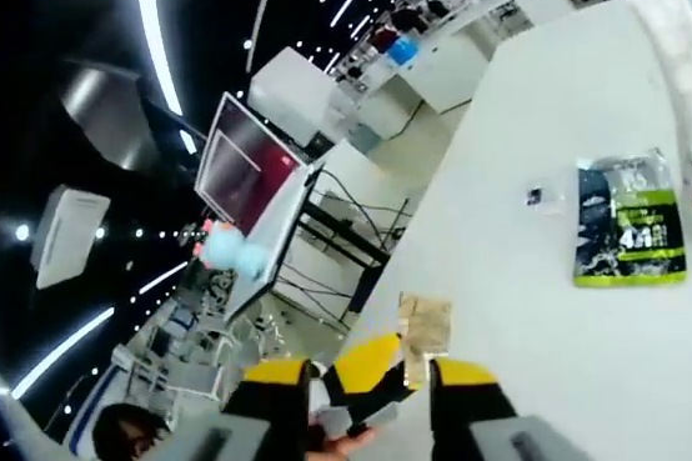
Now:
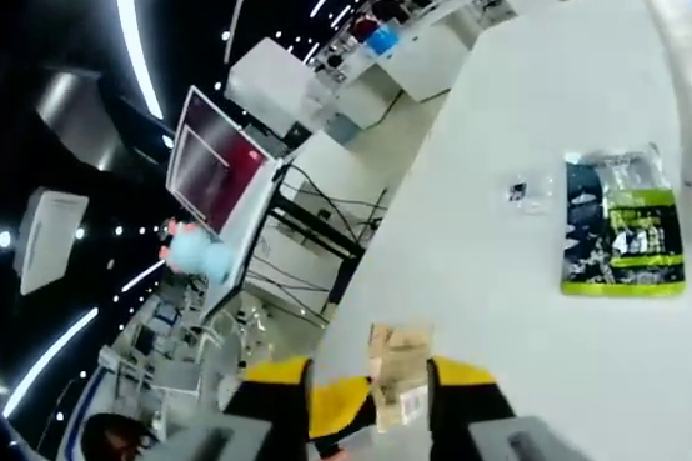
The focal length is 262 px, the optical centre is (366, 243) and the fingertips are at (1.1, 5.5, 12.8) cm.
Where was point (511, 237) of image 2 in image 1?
[528, 238]
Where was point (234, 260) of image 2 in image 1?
[267, 258]
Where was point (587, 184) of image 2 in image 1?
[597, 187]
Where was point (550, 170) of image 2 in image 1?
[563, 176]
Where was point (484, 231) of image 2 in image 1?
[504, 233]
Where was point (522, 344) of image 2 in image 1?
[537, 335]
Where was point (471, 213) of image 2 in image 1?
[492, 216]
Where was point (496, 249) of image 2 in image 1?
[515, 248]
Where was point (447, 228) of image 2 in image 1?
[471, 230]
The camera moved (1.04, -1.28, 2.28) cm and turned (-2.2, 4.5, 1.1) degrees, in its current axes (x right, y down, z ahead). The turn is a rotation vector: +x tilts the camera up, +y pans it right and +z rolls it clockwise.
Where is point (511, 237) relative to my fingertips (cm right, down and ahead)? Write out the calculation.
In image 1: (528, 238)
Lens distortion: too large to triangulate
Depth: about 23.3 cm
Right of the camera: about 14.4 cm
Down from the camera: about -0.6 cm
From the fingertips = (right, down, depth) - fingertips = (14.4, -0.6, 23.3) - (1.1, 5.5, 12.8) = (13.3, -6.1, 10.5) cm
If I closed now, would that point be between the fingertips? no
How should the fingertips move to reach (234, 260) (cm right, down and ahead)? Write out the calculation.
In image 1: (267, 258)
Lens distortion: too large to triangulate
Depth: about 31.7 cm
Right of the camera: about -17.7 cm
Down from the camera: about 2.2 cm
From the fingertips = (right, down, depth) - fingertips = (-17.7, 2.2, 31.7) - (1.1, 5.5, 12.8) = (-18.8, -3.3, 18.9) cm
If I closed now, would that point be between the fingertips? no
